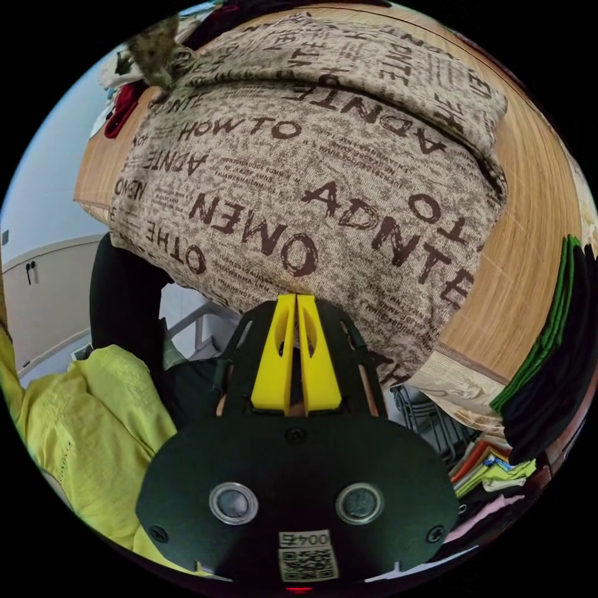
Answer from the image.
**Question:** how far past point <421, 209> is point <214, 268>, depth-wise
Round it.
**Answer:** approx. 7 centimeters

**Question:** What's the camera's distance to point <222, 289>? Round it.
**Answer:** approx. 21 centimeters

**Question:** Tell me how far into the scene point <263, 179> sits, measured from the camera. Round it.
**Answer:** approx. 15 centimeters

